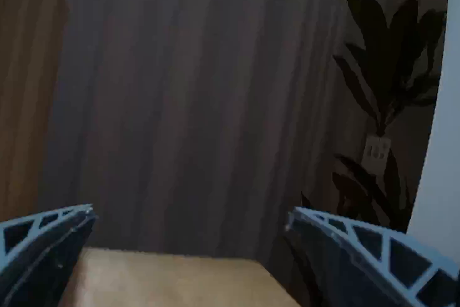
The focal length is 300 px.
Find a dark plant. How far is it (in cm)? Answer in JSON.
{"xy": [391, 53], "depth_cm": 92.3}
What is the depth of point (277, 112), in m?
1.20
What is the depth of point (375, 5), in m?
0.99
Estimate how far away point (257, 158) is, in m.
1.18
